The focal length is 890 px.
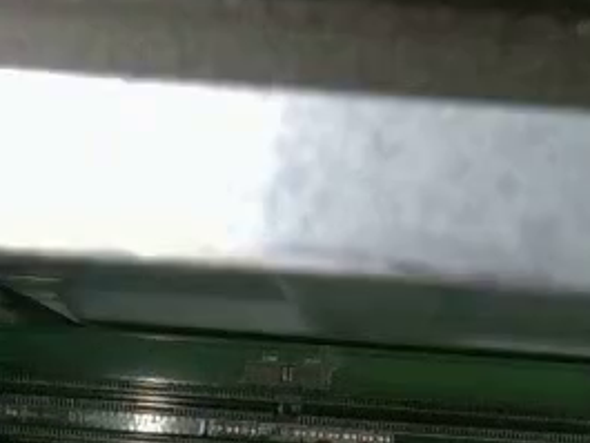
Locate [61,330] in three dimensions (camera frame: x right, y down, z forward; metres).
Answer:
(-0.047, 0.023, 0.184)

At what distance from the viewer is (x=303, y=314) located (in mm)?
169

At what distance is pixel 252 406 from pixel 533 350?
0.057 meters

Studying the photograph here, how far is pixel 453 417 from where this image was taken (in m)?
0.171

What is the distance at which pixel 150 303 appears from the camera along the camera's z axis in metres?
0.179

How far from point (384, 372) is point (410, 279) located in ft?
0.482

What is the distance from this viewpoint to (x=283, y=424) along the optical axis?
0.574 feet

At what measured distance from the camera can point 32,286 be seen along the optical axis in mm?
176

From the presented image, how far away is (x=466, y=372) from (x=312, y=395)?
3.1cm

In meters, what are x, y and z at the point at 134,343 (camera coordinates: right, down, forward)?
(-0.032, 0.025, 0.182)

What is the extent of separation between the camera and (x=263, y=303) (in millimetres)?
171

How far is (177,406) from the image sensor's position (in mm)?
178

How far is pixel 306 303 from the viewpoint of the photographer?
0.532 ft

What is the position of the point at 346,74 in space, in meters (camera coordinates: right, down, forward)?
(0.002, -0.005, 0.033)

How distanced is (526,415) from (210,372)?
0.064 metres

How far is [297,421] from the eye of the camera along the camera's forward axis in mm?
175
